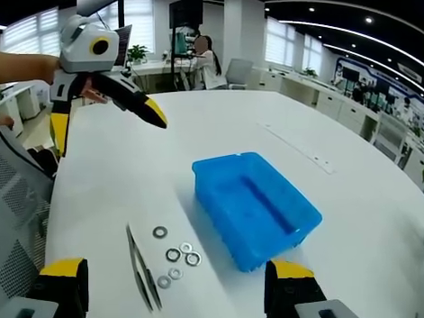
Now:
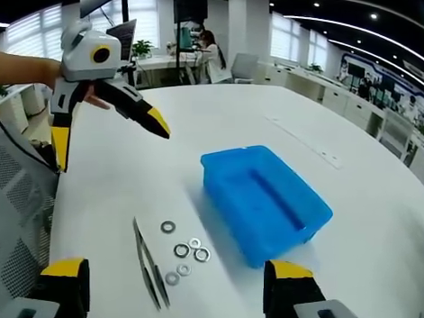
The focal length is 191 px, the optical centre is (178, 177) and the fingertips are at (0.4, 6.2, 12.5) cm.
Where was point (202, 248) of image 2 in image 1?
[193, 252]
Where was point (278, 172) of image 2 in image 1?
[269, 178]
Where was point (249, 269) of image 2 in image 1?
[240, 273]
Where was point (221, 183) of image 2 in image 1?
[212, 189]
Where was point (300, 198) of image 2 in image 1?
[291, 204]
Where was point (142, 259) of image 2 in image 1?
[135, 264]
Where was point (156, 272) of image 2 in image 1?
[148, 276]
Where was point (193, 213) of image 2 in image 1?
[185, 219]
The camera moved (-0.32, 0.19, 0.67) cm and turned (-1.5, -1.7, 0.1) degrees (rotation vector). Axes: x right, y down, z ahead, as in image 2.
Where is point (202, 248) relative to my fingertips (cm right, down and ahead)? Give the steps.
Match in image 1: (193, 252)
Lens distortion: small
Without the rotation = (193, 252) rotated by (1.5, 1.7, -0.1) degrees = (199, 246)
Parallax in x = 199 − 202 = -3 px, too small to triangulate
Depth by eye ≈ 21.4 cm
Right of the camera ≈ 2.7 cm
Down from the camera ≈ 8.4 cm
From the fingertips = (right, down, depth) − fingertips = (2.7, 8.4, 21.4) − (0.4, 6.2, 12.5) = (2.3, 2.2, 8.9) cm
Between the fingers? no
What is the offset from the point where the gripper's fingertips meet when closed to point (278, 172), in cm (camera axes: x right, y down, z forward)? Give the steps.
Match in image 1: (269, 178)
Lens distortion: too large to triangulate
Depth by eye ≈ 27.1 cm
Right of the camera ≈ 15.7 cm
Down from the camera ≈ -0.7 cm
From the fingertips = (right, down, depth) − fingertips = (15.7, -0.7, 27.1) − (0.4, 6.2, 12.5) = (15.3, -6.9, 14.6) cm
Between the fingers? no
